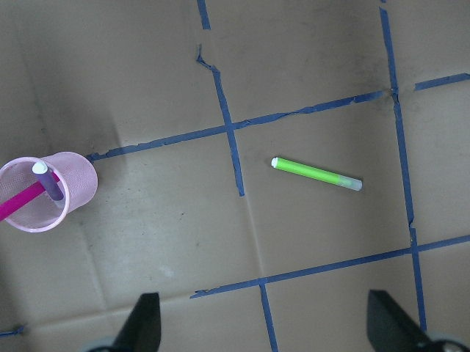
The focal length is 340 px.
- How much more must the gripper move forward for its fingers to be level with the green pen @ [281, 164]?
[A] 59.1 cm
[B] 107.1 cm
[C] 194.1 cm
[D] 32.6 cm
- [D] 32.6 cm
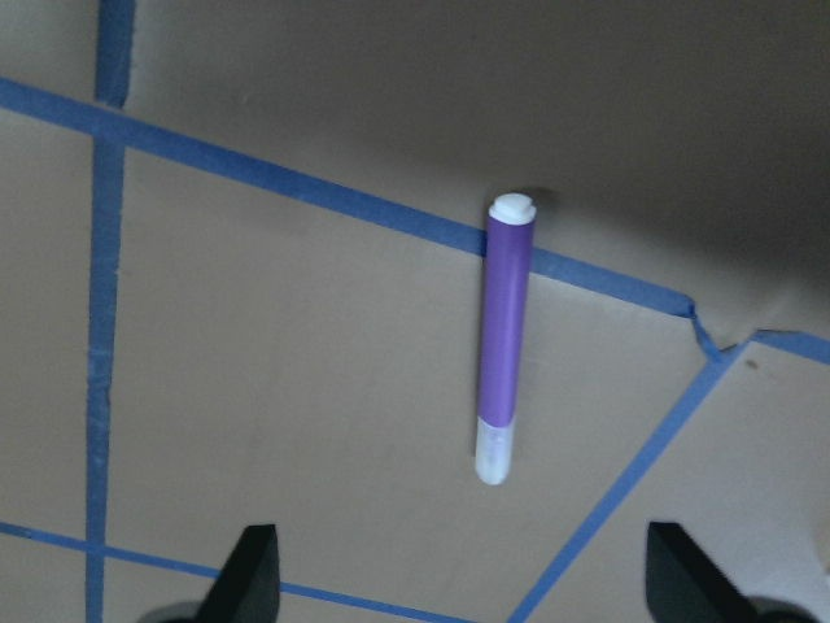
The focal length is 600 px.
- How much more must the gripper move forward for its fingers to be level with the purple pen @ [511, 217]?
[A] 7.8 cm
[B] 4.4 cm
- [B] 4.4 cm
